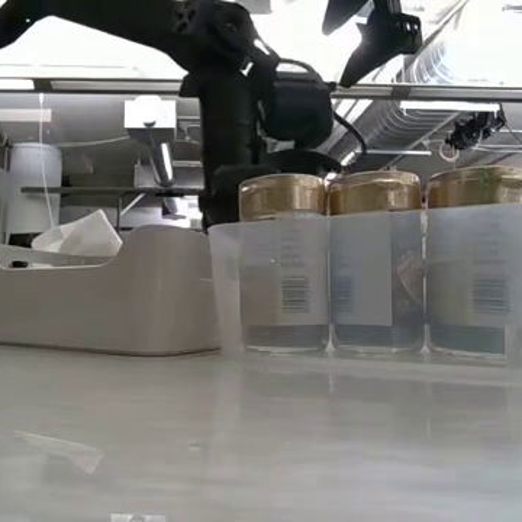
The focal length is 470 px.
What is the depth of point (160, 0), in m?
0.45
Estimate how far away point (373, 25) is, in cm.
47.2
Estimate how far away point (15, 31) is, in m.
0.47
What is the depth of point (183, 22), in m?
0.45
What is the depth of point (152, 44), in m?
0.48
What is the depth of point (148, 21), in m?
0.45
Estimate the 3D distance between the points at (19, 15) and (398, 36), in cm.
37.0
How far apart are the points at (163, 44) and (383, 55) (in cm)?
21.5
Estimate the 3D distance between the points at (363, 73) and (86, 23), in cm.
27.6
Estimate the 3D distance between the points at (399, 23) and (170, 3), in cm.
23.1
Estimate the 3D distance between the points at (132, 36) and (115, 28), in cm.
1.9
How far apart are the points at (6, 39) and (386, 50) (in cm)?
37.5
